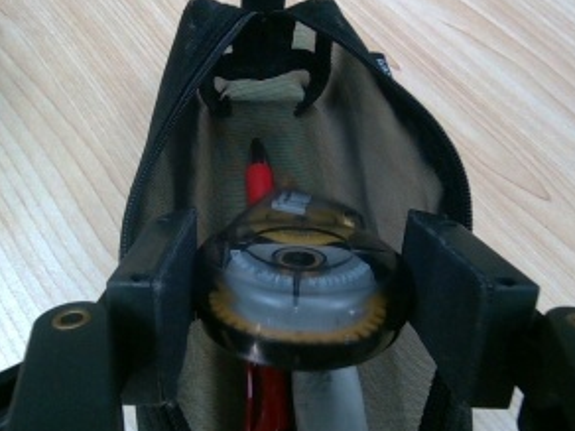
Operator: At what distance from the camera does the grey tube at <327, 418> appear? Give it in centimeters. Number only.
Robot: 14.0
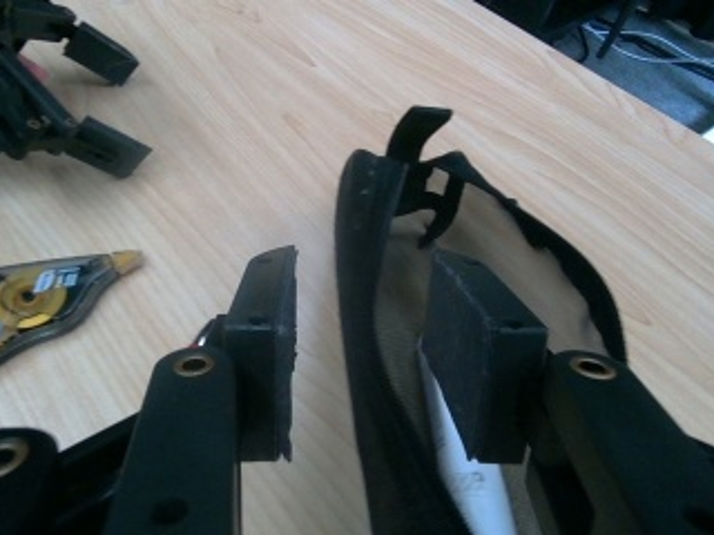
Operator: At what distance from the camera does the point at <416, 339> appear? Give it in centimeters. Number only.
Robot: 23.6
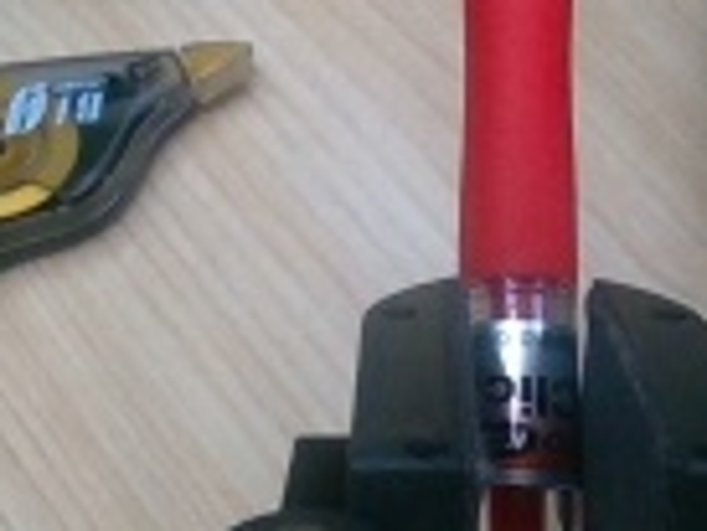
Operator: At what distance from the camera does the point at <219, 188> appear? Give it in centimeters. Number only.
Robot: 21.5
